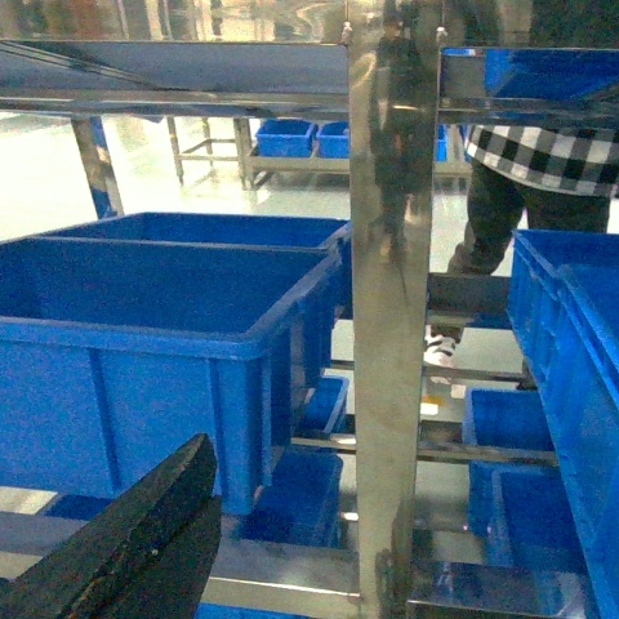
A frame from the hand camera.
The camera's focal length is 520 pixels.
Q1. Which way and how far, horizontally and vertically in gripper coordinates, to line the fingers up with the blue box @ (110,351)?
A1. 221 millimeters to the left, 153 millimeters down

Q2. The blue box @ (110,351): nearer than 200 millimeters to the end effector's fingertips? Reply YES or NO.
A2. NO

